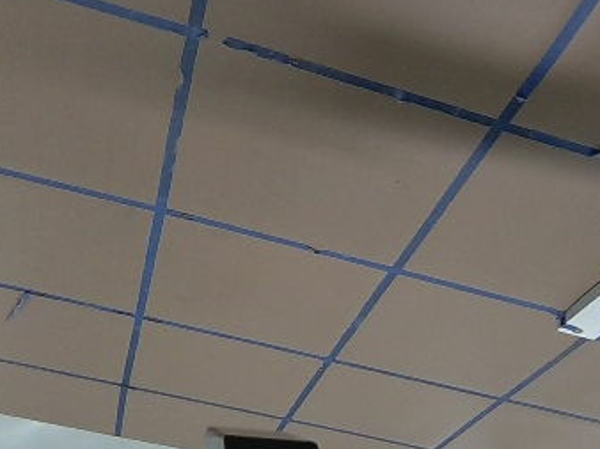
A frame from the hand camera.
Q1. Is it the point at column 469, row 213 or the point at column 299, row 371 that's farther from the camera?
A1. point at column 299, row 371

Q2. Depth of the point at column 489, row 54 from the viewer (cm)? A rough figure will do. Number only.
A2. 57

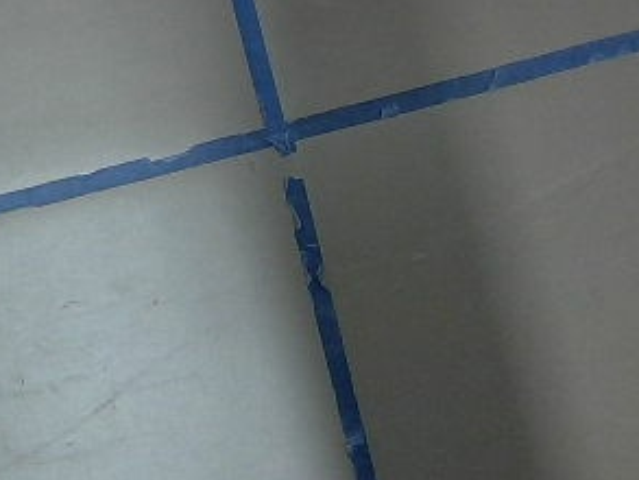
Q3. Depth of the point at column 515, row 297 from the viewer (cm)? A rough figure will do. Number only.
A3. 51

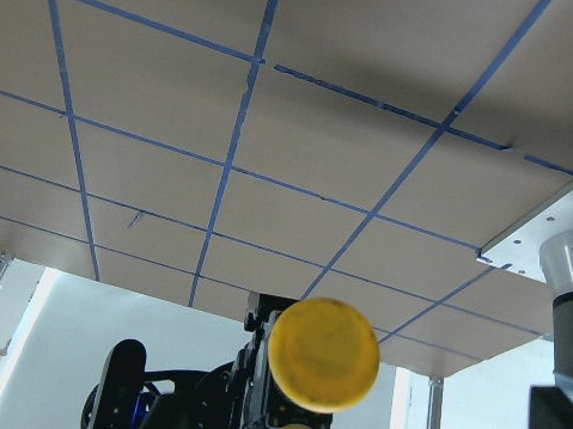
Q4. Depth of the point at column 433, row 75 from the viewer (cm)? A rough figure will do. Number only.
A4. 60

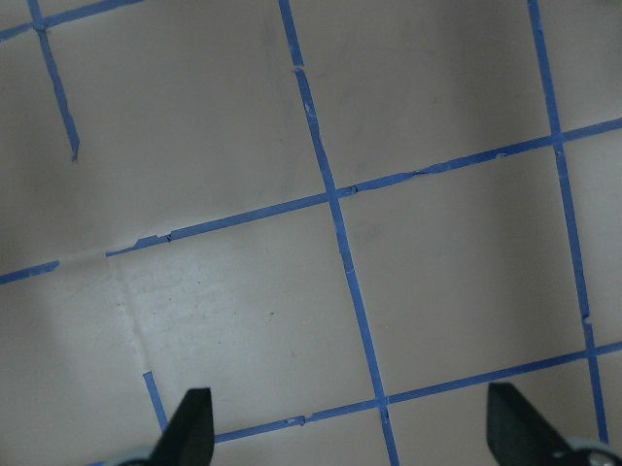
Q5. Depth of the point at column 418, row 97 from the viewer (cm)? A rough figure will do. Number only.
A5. 46

